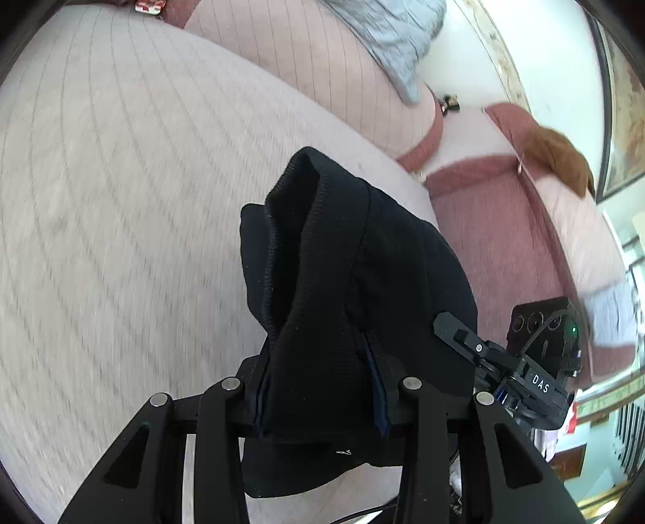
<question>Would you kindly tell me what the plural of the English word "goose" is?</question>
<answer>The plural of "goose" is "geese".</answer>
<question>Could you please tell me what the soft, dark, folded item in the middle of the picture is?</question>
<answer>A piece of black fabric</answer>
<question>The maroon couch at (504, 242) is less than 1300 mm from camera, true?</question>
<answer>yes</answer>
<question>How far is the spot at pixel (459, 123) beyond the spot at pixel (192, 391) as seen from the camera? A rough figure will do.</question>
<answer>513 mm</answer>
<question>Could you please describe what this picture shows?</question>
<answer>A black gripper is at a bundle of folded black fabric over a pale, striped padded surface, with pinkish-red sofas in the room behind.</answer>
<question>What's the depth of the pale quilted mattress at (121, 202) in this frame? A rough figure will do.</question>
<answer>124 mm</answer>
